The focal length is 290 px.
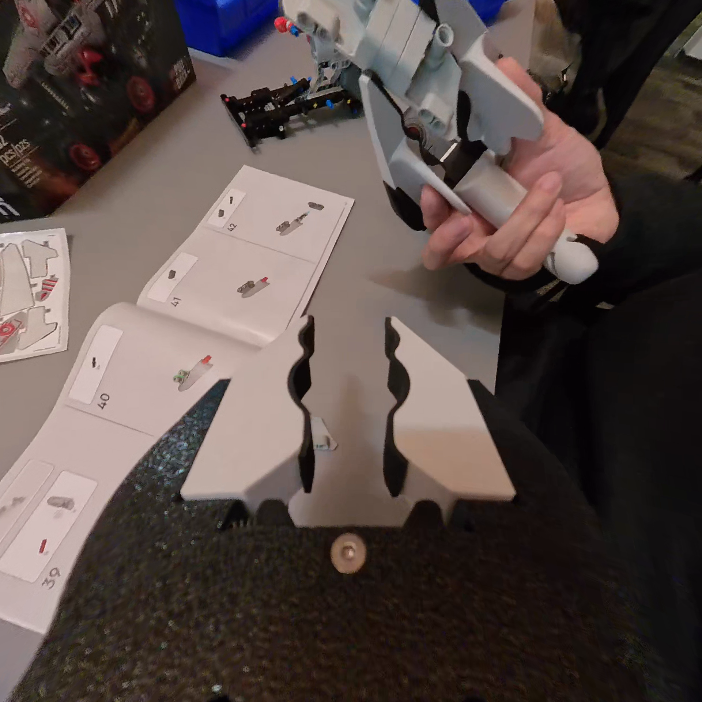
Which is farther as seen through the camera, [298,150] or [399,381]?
[298,150]

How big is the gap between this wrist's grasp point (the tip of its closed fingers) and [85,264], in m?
0.252

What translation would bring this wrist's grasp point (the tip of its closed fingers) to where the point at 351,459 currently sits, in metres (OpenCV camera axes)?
(0.000, 0.092, 0.059)

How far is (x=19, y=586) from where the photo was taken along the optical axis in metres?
0.163

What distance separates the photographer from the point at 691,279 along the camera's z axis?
0.223 meters

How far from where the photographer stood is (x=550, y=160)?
0.178 meters

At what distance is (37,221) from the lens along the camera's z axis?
0.261 metres

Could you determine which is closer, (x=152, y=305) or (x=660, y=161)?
(x=152, y=305)

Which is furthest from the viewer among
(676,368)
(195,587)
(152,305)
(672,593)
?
(152,305)

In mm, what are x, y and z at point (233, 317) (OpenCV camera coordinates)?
(-96, -28, 241)

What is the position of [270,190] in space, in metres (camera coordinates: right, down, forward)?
(-0.085, -0.169, 0.310)

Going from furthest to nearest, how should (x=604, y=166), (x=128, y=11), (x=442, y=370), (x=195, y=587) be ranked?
1. (x=604, y=166)
2. (x=128, y=11)
3. (x=442, y=370)
4. (x=195, y=587)

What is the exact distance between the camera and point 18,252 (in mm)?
242

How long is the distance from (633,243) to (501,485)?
277 millimetres

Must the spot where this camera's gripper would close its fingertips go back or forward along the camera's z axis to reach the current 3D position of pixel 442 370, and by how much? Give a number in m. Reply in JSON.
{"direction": "back", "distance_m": 0.053}

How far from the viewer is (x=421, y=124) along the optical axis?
248 millimetres

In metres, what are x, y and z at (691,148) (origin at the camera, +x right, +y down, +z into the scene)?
(2.281, -1.356, 1.970)

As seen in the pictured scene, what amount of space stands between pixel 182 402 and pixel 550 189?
0.256 meters

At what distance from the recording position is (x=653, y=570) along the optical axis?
0.157 m

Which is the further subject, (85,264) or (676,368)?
(85,264)

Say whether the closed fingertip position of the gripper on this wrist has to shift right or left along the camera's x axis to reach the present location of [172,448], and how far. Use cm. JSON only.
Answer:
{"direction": "left", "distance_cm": 4.4}

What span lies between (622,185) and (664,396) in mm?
158

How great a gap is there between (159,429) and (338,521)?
0.134 m

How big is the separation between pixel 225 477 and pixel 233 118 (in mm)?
403

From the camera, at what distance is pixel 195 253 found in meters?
0.265

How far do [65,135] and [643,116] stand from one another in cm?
328.2

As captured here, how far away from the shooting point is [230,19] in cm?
37.3
